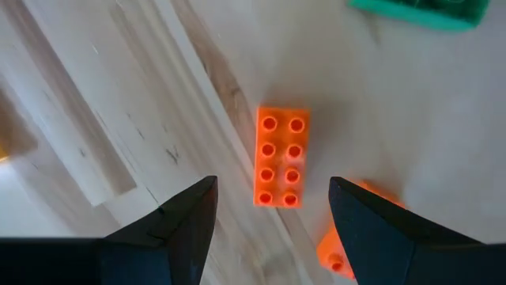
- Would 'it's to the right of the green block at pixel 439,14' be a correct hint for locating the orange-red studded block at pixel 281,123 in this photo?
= no
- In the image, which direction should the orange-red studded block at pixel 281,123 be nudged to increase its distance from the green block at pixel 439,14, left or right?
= left
